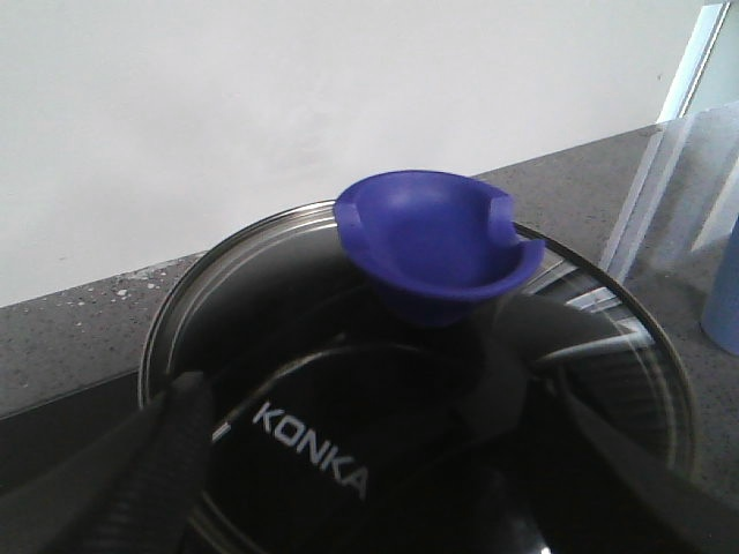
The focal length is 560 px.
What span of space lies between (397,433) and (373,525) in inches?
0.92

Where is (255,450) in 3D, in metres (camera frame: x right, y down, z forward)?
(-0.029, 0.051, 0.146)

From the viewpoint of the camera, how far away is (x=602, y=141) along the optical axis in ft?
2.147

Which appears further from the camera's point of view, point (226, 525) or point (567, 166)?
point (567, 166)

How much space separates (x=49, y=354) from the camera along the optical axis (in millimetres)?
360

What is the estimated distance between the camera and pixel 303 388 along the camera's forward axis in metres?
0.157

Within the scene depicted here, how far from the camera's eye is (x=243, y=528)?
136mm

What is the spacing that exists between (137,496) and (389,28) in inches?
16.48

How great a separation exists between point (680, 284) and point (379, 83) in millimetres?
289

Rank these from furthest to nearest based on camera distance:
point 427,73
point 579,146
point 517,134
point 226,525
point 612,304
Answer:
point 579,146 > point 517,134 > point 427,73 > point 612,304 > point 226,525

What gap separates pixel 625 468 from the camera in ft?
0.250

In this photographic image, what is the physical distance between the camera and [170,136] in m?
0.386

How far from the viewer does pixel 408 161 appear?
0.523 meters

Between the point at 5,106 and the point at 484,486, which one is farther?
the point at 5,106

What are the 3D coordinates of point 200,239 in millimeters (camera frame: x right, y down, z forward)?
(-134, -9, 446)

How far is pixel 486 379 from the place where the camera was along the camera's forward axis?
16.5 centimetres

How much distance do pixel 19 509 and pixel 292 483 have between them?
84 mm

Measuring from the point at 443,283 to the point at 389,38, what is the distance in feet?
1.066

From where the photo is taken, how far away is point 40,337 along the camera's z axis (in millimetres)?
370

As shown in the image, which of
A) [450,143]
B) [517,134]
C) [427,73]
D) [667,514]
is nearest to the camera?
[667,514]

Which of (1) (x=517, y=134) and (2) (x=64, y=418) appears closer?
(2) (x=64, y=418)

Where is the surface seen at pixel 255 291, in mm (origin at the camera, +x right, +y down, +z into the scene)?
(-40, 14, 199)

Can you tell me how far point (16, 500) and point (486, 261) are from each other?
5.07 inches
